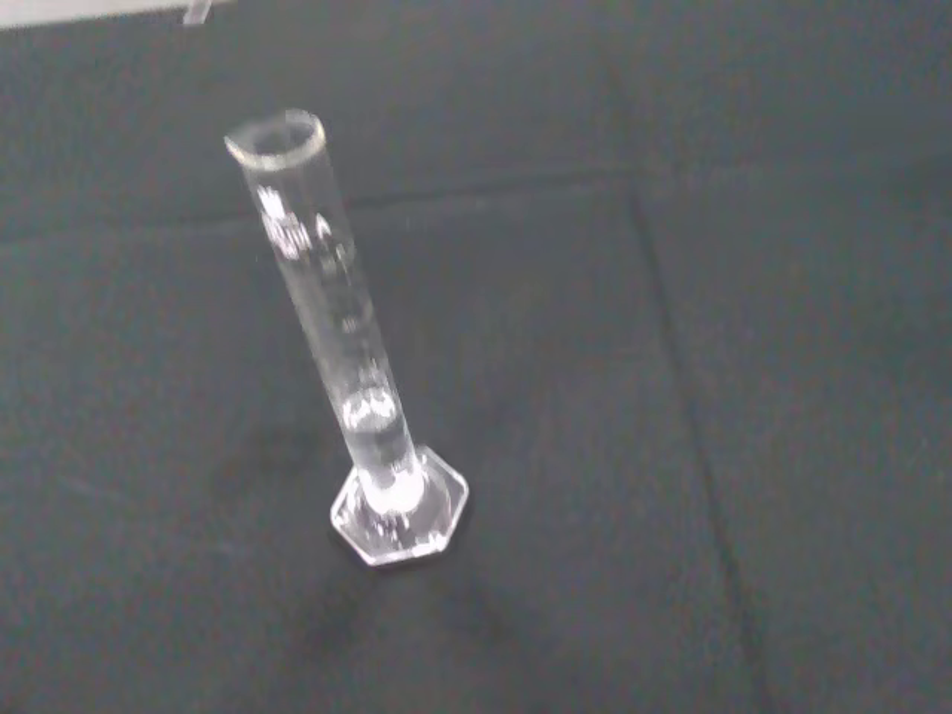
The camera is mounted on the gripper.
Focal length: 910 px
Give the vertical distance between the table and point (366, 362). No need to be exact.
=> about 10 cm
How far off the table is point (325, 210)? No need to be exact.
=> about 17 cm
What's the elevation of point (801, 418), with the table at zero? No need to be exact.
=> about 0 cm
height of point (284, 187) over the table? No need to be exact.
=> about 18 cm
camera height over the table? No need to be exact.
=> about 34 cm
